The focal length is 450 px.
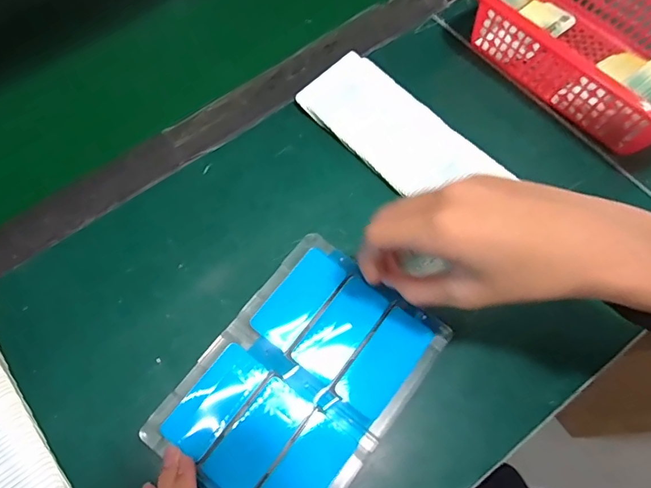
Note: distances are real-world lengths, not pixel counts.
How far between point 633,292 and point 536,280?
4.5 cm

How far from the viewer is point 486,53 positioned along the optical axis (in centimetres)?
49.3

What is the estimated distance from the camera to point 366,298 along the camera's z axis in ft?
1.16

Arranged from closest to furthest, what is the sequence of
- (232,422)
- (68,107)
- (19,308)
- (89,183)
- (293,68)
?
(232,422) < (19,308) < (89,183) < (293,68) < (68,107)

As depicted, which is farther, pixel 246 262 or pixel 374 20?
pixel 374 20

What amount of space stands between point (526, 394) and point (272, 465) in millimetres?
199

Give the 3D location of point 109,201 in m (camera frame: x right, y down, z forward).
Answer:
(-0.195, -0.039, 0.381)

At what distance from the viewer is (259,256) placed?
37.5 cm

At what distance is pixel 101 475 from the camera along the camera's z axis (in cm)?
28.3

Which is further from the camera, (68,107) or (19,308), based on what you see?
(68,107)

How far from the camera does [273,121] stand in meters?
0.43

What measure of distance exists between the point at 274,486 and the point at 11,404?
0.654 ft

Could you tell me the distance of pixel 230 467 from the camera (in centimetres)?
28.3

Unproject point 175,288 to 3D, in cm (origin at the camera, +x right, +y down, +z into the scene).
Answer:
(-12.5, 3.7, 35.3)

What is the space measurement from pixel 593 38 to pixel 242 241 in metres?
0.42

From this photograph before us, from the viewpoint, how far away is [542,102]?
0.48 meters

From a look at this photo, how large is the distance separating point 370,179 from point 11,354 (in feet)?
1.09

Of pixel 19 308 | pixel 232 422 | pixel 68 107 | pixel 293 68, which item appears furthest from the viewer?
pixel 68 107

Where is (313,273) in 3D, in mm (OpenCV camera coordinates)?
(-12, 24, 359)

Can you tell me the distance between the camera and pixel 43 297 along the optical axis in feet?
1.09

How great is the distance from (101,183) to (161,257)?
9.9 centimetres

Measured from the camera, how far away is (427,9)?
524 mm

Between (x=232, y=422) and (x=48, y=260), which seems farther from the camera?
(x=48, y=260)
